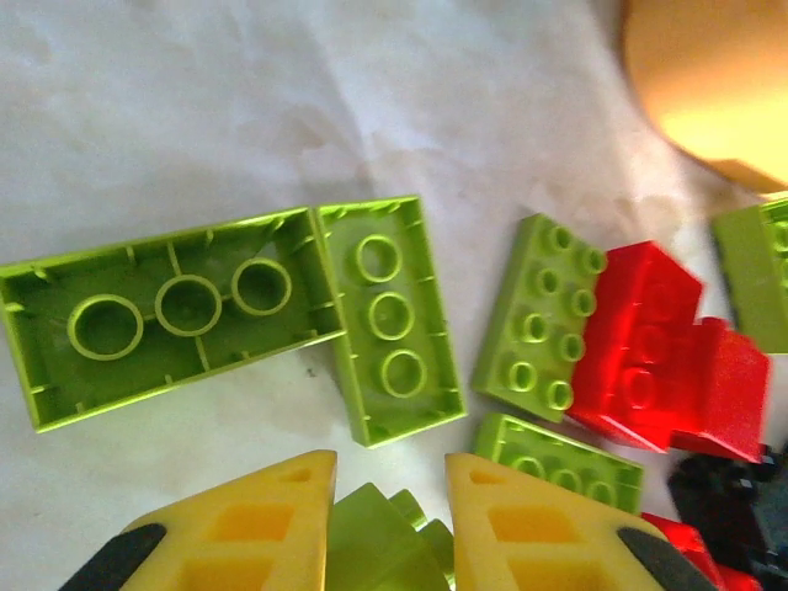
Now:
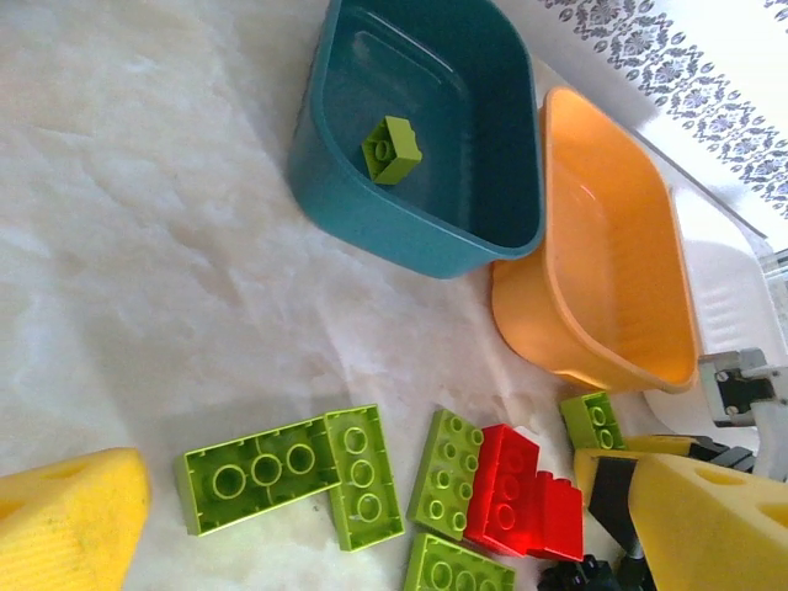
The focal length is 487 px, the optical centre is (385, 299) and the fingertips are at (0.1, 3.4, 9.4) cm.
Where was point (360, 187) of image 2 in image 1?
out of view
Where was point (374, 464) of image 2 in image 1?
[414, 301]
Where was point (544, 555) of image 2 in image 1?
[696, 448]
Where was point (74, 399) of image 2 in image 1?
out of view
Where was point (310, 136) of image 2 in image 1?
out of view
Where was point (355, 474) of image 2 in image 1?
[377, 317]
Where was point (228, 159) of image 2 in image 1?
out of view
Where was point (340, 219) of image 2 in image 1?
out of view
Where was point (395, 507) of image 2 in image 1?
[451, 373]
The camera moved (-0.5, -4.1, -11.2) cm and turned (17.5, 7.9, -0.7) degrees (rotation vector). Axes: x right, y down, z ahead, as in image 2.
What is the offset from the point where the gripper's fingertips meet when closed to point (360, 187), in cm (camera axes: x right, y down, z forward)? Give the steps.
In image 1: out of view, so can't triangulate
Depth by eye ≈ 23.4 cm
Right of the camera = (x - centre x) · depth / focal length = (360 - 385) · 23.4 / 487 = -1.2 cm
Down from the camera = (y - centre y) · depth / focal length = (187 - 299) · 23.4 / 487 = -5.4 cm
Offset = (right, down, depth) - fingertips = (-1.2, -5.4, 23.4) - (0.1, 3.4, 9.4) = (-1.3, -8.8, 14.0) cm
If I closed now, would that point be between the fingertips? no
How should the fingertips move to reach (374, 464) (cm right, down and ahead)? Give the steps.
In image 1: (414, 301)
Lens distortion: small
Corrected for the turn = (414, 301) rotated by (-17.5, -7.9, 0.7) degrees = (345, 455)
Parallax in x = 345 - 374 = -29 px
Pixels from centre = 345 - 385 = -40 px
Depth = (focal length · move right - pixels from centre · move ahead) / parallax = (487 · (-0.5) - (-40) · (-11.2)) / (-29) = (-243.5 - 448) / (-29) = -691.5 / (-29) = 23.8 cm
Right of the camera = (x - centre x) · depth / focal length = (374 - 385) · 23.8 / 487 = -0.5 cm
Down from the camera = (y - centre y) · depth / focal length = (464 - 299) · 23.8 / 487 = 8.1 cm
Offset = (right, down, depth) - fingertips = (-0.5, 8.1, 23.8) - (0.1, 3.4, 9.4) = (-0.6, 4.7, 14.4) cm
If I closed now, would that point be between the fingertips? no
